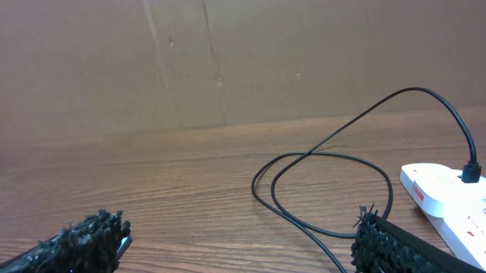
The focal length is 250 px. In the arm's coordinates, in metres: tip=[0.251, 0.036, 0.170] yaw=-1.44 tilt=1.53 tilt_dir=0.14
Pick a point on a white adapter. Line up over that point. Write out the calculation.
White adapter: pixel (449, 199)
Where the gripper would land: below the picture
Offset right in the picture ≈ 0.199 m
Offset up in the picture ≈ 0.130 m
Picture right, in the arm's axes = (cos(yaw), sin(yaw)) = (cos(-1.44), sin(-1.44)) = (0.130, -0.991)
Picture up, in the arm's axes = (-sin(yaw), cos(yaw)) = (0.991, 0.130)
Move = offset right * picture right + offset up * picture up = 0.199 * (0.130, -0.991) + 0.130 * (0.991, 0.130) = (0.155, -0.180) m
New position = tip + move = (0.251, 0.036) + (0.155, -0.180) = (0.406, -0.144) m
Distance to move = sqrt(0.155^2 + (-0.180)^2) = 0.238 m
Lined up before the move (within 0.02 m)? 0.238 >= 0.02, so no
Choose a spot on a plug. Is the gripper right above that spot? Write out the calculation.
Plug: pixel (471, 171)
Where the gripper would land: below the picture
Offset right in the picture ≈ 0.227 m
Offset up in the picture ≈ 0.146 m
Picture right, in the arm's axes = (cos(yaw), sin(yaw)) = (cos(-1.44), sin(-1.44)) = (0.130, -0.991)
Picture up, in the arm's axes = (-sin(yaw), cos(yaw)) = (0.991, 0.130)
Move = offset right * picture right + offset up * picture up = 0.227 * (0.130, -0.991) + 0.146 * (0.991, 0.130) = (0.174, -0.206) m
New position = tip + move = (0.251, 0.036) + (0.174, -0.206) = (0.425, -0.170) m
Distance to move = sqrt(0.174^2 + (-0.206)^2) = 0.270 m
Lined up (within 0.02 m)? 0.270 >= 0.02, so no
